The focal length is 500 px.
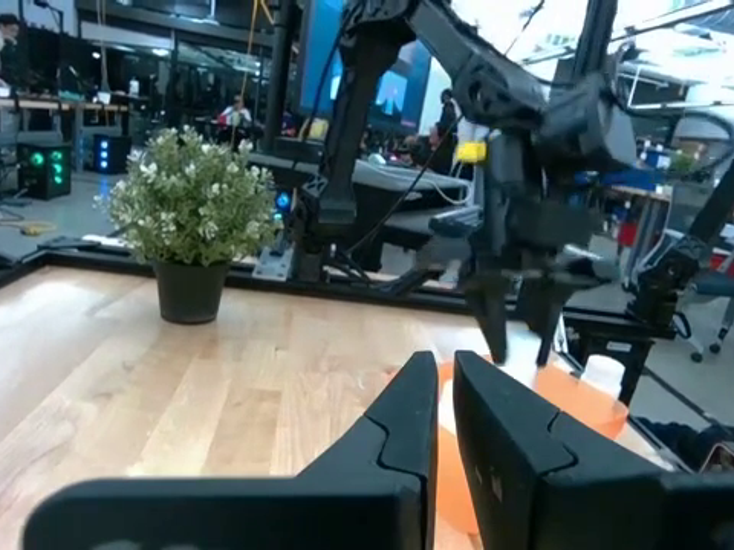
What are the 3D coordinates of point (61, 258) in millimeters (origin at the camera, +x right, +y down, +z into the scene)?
(-403, -21, 676)

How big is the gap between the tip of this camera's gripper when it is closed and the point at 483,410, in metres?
0.029

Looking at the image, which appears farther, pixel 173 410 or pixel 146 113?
pixel 146 113

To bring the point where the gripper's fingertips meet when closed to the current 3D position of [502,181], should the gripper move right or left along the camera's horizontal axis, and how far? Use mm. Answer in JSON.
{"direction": "right", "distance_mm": 97}

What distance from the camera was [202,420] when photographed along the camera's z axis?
403 mm

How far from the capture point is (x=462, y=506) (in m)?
0.330

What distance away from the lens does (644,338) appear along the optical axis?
0.786 meters

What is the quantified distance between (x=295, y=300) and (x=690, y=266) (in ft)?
2.006

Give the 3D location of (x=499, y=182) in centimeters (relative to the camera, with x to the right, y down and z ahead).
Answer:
(11.1, -7.7, 41.0)

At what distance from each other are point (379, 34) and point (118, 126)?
4223 millimetres

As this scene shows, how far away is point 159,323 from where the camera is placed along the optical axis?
563mm

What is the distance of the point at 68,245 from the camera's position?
2.338 feet

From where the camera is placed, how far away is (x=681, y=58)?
2988 mm

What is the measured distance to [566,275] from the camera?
1.335ft

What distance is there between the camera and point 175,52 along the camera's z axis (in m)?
4.101

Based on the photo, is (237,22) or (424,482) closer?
(424,482)

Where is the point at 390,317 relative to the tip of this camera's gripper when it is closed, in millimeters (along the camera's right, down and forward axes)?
(18, 39, 588)

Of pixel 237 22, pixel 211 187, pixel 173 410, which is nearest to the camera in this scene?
pixel 173 410

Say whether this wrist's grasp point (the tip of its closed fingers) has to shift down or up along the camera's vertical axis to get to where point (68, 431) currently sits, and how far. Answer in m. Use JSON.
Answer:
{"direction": "down", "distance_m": 0.094}

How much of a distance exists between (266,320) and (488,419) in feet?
1.835

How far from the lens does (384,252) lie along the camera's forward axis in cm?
106.1

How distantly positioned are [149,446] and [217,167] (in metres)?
0.271

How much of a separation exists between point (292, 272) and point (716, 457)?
56.0cm

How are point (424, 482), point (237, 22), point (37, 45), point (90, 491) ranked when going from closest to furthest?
point (90, 491), point (424, 482), point (37, 45), point (237, 22)

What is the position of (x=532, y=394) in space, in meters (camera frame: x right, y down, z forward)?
(0.027, 0.020, 0.080)

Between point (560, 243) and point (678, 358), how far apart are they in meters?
3.015

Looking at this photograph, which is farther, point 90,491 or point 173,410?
point 173,410
